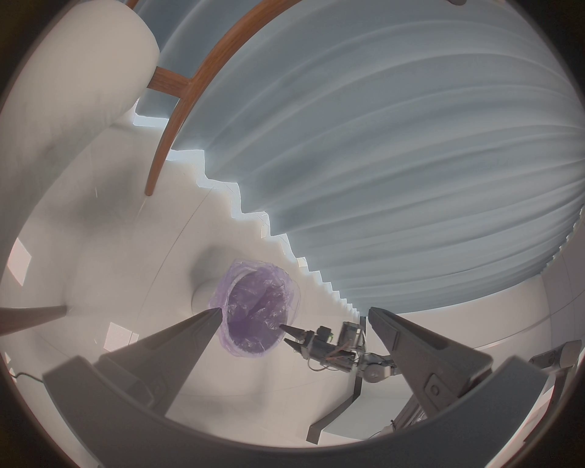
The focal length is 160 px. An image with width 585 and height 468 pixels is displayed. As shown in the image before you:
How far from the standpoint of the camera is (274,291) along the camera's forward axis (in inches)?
17.55

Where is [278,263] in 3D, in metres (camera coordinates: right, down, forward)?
(-0.077, 0.159, 0.861)

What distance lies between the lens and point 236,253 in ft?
2.103

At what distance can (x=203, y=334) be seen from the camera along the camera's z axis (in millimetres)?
71

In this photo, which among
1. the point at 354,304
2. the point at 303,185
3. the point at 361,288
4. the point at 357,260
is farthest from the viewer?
the point at 354,304

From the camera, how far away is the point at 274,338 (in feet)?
1.249

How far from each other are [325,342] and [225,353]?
38.9 centimetres

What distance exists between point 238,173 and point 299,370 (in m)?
1.110

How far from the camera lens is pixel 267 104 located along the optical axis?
0.384 metres

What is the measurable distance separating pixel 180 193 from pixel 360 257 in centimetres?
94.5

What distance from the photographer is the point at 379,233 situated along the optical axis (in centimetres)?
68.2

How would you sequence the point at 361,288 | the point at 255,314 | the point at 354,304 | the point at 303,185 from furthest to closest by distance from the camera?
the point at 354,304 > the point at 361,288 > the point at 303,185 > the point at 255,314

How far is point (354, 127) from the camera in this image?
40.0cm

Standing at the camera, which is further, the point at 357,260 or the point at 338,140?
the point at 357,260

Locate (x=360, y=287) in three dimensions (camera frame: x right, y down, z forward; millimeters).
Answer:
(551, 436, 1188)

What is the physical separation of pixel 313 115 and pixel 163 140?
387 millimetres

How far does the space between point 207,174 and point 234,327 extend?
1.762ft

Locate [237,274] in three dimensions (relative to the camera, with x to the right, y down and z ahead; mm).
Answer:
(-135, 98, 368)

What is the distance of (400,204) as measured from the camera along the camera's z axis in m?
0.499

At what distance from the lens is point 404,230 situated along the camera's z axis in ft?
2.061

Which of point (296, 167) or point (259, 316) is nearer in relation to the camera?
point (259, 316)

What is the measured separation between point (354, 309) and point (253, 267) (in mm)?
1867

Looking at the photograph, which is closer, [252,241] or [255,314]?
[255,314]
